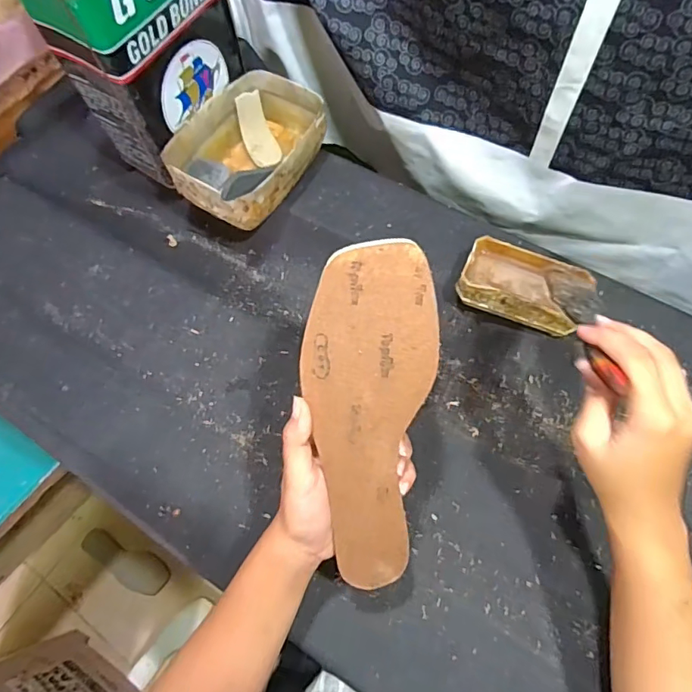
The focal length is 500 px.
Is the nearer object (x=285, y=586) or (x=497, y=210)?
(x=285, y=586)

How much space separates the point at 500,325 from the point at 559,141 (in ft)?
0.89

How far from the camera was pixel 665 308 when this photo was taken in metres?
0.51

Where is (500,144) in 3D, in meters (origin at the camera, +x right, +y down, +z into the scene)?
(0.214, -0.280, 0.688)

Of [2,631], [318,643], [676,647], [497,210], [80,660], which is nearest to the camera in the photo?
[676,647]

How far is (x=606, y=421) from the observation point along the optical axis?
1.032ft

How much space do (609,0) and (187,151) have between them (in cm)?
46.1

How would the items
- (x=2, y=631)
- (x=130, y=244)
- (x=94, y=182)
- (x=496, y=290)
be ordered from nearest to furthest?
(x=496, y=290)
(x=130, y=244)
(x=94, y=182)
(x=2, y=631)

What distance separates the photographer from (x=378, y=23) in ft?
2.10

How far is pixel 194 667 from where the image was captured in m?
0.34

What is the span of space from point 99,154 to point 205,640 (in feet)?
1.97

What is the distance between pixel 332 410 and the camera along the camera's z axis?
316mm

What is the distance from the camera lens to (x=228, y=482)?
0.46m

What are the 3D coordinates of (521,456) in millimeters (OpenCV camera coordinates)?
(167, 106, 473)

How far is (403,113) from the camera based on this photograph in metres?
0.69

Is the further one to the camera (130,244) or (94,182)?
(94,182)

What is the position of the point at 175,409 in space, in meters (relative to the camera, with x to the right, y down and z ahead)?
(-0.171, 0.063, 0.496)

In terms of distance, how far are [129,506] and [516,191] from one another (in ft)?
2.09

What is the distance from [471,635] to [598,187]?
561mm

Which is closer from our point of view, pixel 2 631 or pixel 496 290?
pixel 496 290

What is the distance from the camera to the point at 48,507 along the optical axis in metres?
1.07

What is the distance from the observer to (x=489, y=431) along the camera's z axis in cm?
48.8

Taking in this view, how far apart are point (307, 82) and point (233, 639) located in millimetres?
786
